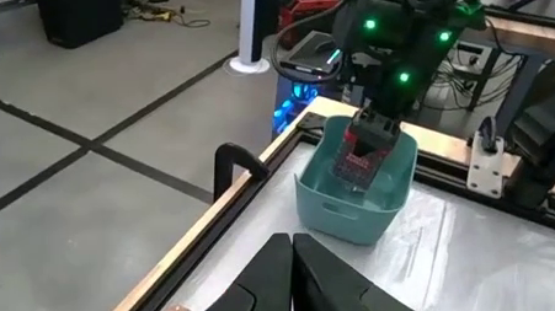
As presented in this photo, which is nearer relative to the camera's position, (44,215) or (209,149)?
(44,215)

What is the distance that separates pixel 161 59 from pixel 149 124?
934mm

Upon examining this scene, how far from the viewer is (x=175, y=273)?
466 mm

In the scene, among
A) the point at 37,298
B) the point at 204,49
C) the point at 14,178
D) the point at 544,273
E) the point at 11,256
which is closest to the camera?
the point at 544,273

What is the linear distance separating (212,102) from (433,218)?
2.120 meters

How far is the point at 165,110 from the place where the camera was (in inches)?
96.60

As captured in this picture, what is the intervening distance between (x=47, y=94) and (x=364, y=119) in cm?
259.8

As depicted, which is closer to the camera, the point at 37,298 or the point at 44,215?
the point at 37,298

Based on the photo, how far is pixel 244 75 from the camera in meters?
2.922

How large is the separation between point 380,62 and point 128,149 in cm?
186.9

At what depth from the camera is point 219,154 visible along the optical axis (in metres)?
0.648

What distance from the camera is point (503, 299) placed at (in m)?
0.491

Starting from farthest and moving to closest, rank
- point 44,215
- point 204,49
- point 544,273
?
1. point 204,49
2. point 44,215
3. point 544,273

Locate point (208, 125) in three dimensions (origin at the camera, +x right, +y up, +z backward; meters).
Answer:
(-0.408, 0.172, -2.348)

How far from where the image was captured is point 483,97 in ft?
8.846

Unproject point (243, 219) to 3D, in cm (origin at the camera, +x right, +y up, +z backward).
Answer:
(-4.9, -9.1, -56.0)

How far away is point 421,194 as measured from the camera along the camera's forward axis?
0.641m

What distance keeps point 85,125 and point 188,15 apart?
2029mm

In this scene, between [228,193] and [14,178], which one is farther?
[14,178]

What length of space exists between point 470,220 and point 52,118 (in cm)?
234.7

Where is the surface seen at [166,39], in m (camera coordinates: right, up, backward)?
(-0.932, 0.966, -3.366)

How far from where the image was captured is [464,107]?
2645mm

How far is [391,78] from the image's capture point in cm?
46.3
